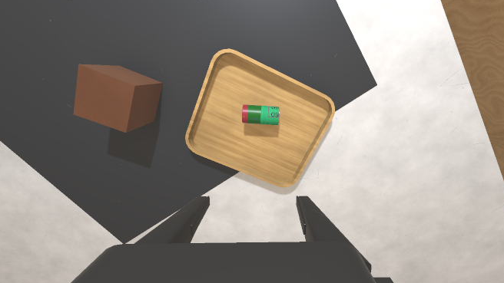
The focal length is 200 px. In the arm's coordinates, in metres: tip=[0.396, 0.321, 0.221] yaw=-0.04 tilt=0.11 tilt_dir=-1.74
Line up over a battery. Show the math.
Battery: at (260, 114)
Going straight down, the gripper lands at: (263, 129)
Gap right in the image ≈ -0.003 m
Gap up in the image ≈ 0.027 m
Image right, in the arm's axes = (cos(yaw), sin(yaw)) = (cos(-0.04), sin(-0.04)) = (0.999, -0.040)
Image up, in the arm's axes = (-sin(yaw), cos(yaw)) = (0.040, 0.999)
Move = gap right · image right + gap up · image up = -0.003 · (0.999, -0.040) + 0.027 · (0.040, 0.999) = (-0.002, 0.027) m
New position = tip + move = (0.396, 0.321) + (-0.002, 0.027) = (0.394, 0.348) m
Length of the move = √((-0.002)² + 0.027²) = 0.027 m
Lined up to begin with (within 0.02 m)? 0.027 ≥ 0.02, so no
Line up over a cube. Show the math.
Cube: at (116, 97)
Going straight down, the gripper lands at: (263, 129)
Gap right in the image ≈ -0.165 m
Gap up in the image ≈ 0.051 m
Image right, in the arm's axes = (cos(yaw), sin(yaw)) = (cos(-0.04), sin(-0.04)) = (0.999, -0.040)
Image up, in the arm's axes = (-sin(yaw), cos(yaw)) = (0.040, 0.999)
Move = gap right · image right + gap up · image up = -0.165 · (0.999, -0.040) + 0.051 · (0.040, 0.999) = (-0.163, 0.058) m
New position = tip + move = (0.396, 0.321) + (-0.163, 0.058) = (0.233, 0.379) m
Length of the move = √((-0.163)² + 0.058²) = 0.173 m
Lined up to begin with (within 0.02 m)? 0.173 ≥ 0.02, so no
